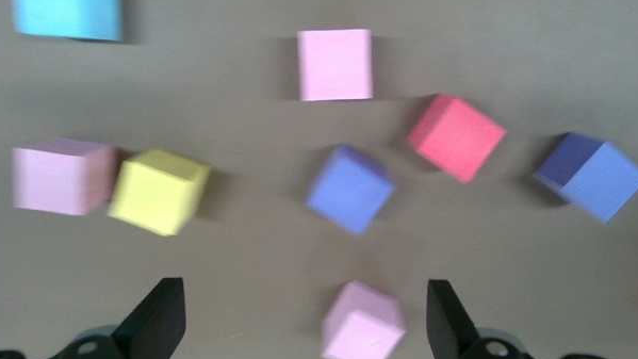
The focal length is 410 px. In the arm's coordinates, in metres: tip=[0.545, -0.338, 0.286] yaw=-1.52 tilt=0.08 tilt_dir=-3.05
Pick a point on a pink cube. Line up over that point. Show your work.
Pink cube: at (361, 326)
Going straight down, the gripper lands at: (321, 157)
Offset right in the image: about 0.040 m
Offset up in the image: about -0.168 m
Image right, in the arm's axes = (cos(yaw), sin(yaw)) = (cos(-1.52), sin(-1.52)) = (0.051, -0.999)
Image up, in the arm's axes = (-sin(yaw), cos(yaw)) = (0.999, 0.051)
Move = offset right * image right + offset up * image up = 0.040 * (0.051, -0.999) + (-0.168) * (0.999, 0.051) = (-0.166, -0.049) m
New position = tip + move = (0.545, -0.338) + (-0.166, -0.049) = (0.379, -0.387) m
Length of the move = sqrt((-0.166)^2 + (-0.049)^2) = 0.173 m
Already lined up (within 0.02 m)? 0.173 >= 0.02, so no
